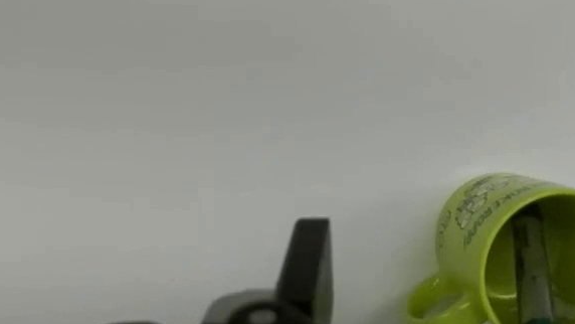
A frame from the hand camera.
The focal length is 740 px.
yellow mug pixel: [469, 252]
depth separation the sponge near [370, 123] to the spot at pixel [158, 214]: Not in frame.
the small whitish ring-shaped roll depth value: Not in frame.
